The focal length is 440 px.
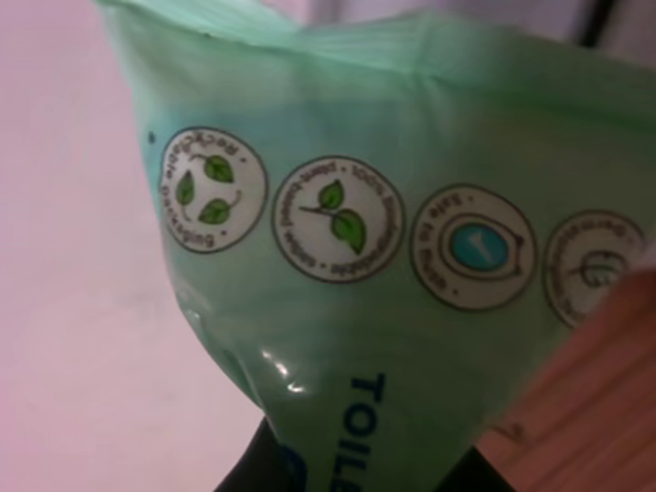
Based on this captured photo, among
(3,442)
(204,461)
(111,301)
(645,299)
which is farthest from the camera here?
(204,461)

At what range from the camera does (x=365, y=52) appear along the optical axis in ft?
0.514

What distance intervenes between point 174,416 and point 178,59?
0.248 m

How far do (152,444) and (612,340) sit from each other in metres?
0.310

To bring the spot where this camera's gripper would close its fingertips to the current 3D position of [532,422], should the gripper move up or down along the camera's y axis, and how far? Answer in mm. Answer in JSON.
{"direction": "down", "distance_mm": 45}

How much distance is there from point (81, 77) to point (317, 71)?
89mm

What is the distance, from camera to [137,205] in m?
0.209

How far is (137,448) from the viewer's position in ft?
1.068

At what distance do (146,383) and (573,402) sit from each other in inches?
9.55

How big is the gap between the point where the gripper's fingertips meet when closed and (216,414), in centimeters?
27.4

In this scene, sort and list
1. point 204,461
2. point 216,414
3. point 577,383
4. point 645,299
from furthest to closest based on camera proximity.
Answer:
point 204,461, point 216,414, point 577,383, point 645,299

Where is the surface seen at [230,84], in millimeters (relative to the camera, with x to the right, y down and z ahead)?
(-36, -61, 167)

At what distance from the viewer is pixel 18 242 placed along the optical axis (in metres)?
0.200

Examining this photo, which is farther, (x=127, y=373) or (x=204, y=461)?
(x=204, y=461)

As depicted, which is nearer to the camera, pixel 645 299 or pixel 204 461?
pixel 645 299

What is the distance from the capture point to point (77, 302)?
230 mm

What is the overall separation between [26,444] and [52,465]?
3.2 centimetres

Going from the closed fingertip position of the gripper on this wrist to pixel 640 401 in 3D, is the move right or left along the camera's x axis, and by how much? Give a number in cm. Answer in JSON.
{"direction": "right", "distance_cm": 10.5}

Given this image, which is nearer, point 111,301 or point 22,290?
point 22,290

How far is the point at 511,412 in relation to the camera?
0.203m

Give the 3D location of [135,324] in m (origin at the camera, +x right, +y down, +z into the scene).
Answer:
(-0.108, 0.044, 0.254)

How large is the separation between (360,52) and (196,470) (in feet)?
1.183

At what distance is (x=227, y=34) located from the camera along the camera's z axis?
0.170m

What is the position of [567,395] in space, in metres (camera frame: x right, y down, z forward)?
(0.098, 0.061, 0.176)

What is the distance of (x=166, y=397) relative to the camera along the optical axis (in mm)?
301

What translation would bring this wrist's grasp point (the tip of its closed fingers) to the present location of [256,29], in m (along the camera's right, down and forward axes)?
(-0.030, -0.115, 0.071)

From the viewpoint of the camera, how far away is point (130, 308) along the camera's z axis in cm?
24.4
